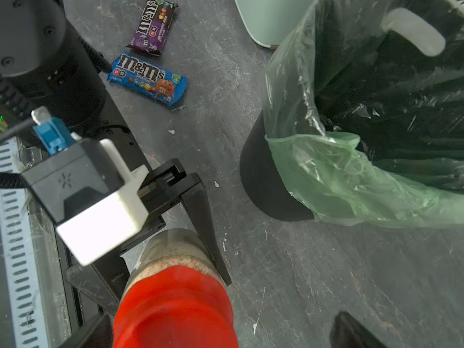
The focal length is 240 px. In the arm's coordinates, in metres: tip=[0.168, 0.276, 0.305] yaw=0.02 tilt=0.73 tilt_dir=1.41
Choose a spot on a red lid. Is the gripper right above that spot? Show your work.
Red lid: at (174, 335)
Where the gripper would land: (214, 309)
Error right in the image ~ -0.019 m
Error up in the image ~ -0.011 m
Image right, in the arm's axes = (cos(yaw), sin(yaw)) = (cos(0.02), sin(0.02)) = (1.000, 0.020)
Image up, in the arm's axes = (-sin(yaw), cos(yaw)) = (-0.020, 1.000)
Move = error right * image right + error up * image up = -0.019 * (1.000, 0.020) + (-0.011) * (-0.020, 1.000) = (-0.019, -0.011) m
Target = tip + move = (0.168, 0.276) + (-0.019, -0.011) = (0.149, 0.265) m
Length of the move = sqrt((-0.019)**2 + (-0.011)**2) = 0.022 m
Lined up (within 0.02 m)? 0.022 >= 0.02, so no
